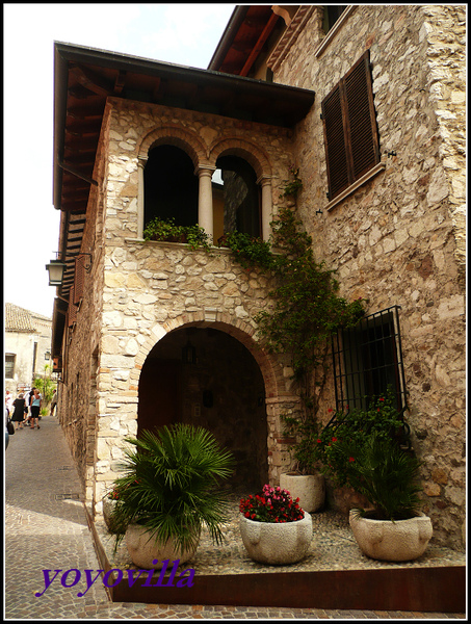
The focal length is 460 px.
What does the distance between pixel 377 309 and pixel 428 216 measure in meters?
1.26

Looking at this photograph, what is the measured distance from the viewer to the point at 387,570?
3.85 m

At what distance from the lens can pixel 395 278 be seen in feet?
17.5

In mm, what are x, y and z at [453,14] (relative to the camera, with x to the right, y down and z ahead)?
(2418, -3299, 5141)

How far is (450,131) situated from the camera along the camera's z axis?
4801 mm

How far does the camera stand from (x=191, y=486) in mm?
3951

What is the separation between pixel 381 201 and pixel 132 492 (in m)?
4.28

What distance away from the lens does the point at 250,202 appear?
28.1 feet

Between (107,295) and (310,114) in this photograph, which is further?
(310,114)

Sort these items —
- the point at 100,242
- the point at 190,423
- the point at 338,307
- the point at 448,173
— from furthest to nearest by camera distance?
the point at 190,423 → the point at 100,242 → the point at 338,307 → the point at 448,173

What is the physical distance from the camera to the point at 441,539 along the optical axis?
14.6 ft

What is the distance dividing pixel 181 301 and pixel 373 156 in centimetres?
321

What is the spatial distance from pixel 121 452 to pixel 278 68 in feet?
24.5

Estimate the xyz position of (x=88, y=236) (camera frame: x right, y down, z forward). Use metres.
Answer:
(-3.14, -1.62, 9.95)

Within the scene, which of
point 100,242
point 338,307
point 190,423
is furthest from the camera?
point 190,423

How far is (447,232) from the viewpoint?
4.62m

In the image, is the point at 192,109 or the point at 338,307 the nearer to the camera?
the point at 338,307

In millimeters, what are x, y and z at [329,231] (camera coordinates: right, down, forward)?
(1357, -1168, 6730)

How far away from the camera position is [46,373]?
3816 centimetres

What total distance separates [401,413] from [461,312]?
1244mm

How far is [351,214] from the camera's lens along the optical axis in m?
6.22

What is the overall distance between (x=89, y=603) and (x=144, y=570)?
0.46 meters

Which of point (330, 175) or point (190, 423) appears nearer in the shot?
point (330, 175)
